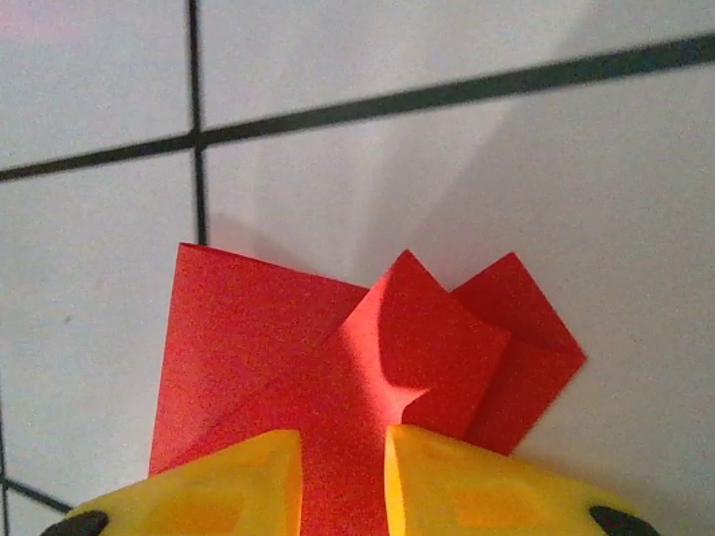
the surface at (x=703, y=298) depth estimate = 71 millimeters
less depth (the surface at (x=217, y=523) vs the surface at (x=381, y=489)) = the surface at (x=217, y=523)
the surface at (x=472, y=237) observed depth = 86 millimeters
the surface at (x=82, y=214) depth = 138 millimeters
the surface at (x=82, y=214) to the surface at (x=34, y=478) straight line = 88 millimeters
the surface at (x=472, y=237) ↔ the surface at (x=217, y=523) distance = 56 millimeters
